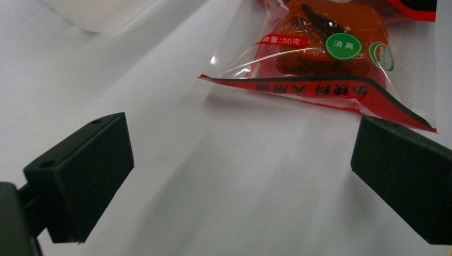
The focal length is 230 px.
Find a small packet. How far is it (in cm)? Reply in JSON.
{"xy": [329, 50], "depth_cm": 11.8}
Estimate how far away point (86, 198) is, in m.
0.068
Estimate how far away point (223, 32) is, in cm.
16.5
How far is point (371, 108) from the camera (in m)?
0.114
